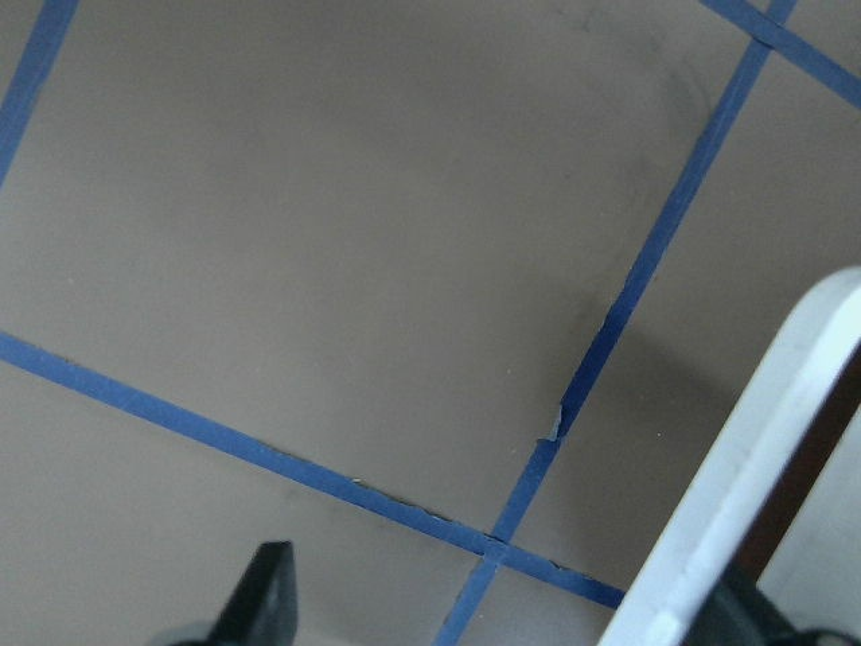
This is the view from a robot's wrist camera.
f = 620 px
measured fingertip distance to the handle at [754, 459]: 7.3 cm
